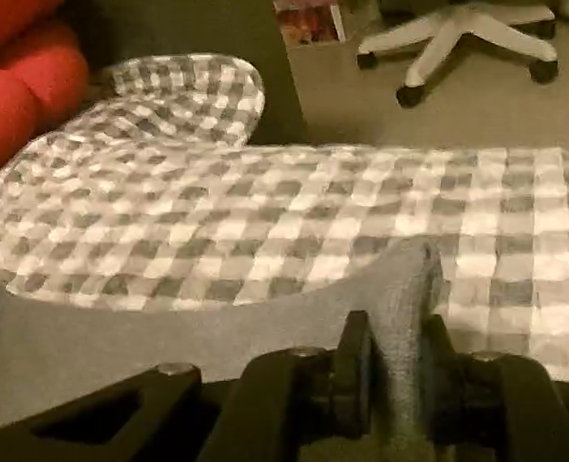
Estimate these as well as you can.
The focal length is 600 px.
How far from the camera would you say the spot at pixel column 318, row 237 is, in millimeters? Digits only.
319

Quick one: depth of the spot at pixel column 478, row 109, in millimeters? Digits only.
1284

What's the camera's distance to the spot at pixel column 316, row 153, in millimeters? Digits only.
418

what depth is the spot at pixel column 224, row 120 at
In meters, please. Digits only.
0.635

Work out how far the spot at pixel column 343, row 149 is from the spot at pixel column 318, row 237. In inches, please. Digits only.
4.6

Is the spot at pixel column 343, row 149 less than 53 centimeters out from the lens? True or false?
true

